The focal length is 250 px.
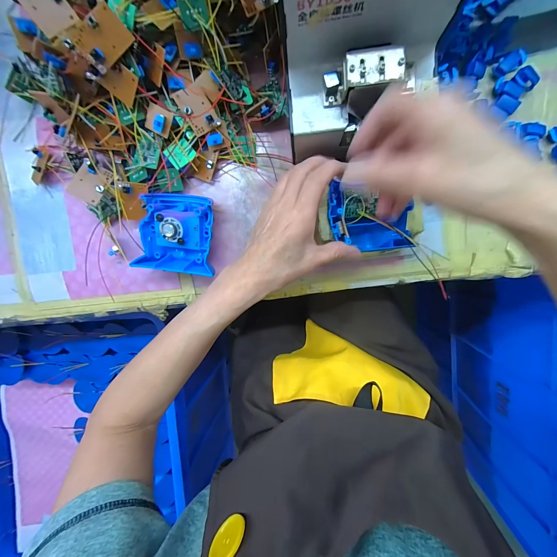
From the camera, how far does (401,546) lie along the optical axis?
0.539 feet

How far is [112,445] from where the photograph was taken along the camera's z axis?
0.229 m

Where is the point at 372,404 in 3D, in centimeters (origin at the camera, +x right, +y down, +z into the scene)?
(10.5, 14.2, 28.5)

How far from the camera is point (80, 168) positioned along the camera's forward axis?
272 mm

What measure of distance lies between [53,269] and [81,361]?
0.816 ft

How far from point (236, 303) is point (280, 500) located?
0.513 ft

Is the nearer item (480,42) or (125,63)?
(125,63)

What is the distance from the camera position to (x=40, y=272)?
0.324 meters

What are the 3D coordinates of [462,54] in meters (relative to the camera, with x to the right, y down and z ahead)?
(0.193, -0.236, 0.268)

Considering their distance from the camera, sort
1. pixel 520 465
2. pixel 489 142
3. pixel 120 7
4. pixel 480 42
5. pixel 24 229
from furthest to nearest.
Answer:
pixel 520 465
pixel 24 229
pixel 480 42
pixel 120 7
pixel 489 142

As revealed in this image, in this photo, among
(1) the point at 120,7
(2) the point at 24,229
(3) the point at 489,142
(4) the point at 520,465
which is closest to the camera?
(3) the point at 489,142

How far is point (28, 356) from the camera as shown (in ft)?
1.611

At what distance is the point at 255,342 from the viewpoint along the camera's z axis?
0.484 metres

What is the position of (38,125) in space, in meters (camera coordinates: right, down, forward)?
(-0.298, -0.191, 0.316)

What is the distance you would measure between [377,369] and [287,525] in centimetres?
22.2

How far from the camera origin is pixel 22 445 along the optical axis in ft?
1.859

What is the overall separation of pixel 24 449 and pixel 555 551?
1026 mm

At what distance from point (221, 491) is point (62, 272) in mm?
316

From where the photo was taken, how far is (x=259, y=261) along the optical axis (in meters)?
0.241

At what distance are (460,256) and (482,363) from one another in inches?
15.74

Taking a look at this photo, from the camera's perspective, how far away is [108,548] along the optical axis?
172 mm

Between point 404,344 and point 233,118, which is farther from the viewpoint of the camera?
point 404,344

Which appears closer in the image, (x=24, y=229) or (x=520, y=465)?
(x=24, y=229)
